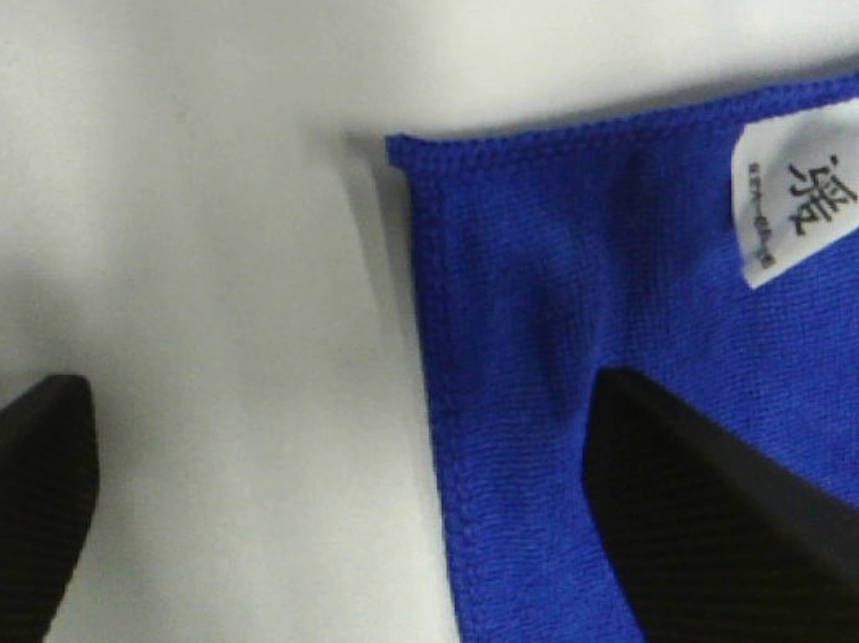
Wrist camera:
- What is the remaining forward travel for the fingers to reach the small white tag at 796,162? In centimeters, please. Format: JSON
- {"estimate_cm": 2.6}
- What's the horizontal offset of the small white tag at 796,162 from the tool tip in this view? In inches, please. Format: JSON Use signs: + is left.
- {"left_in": -3.0}
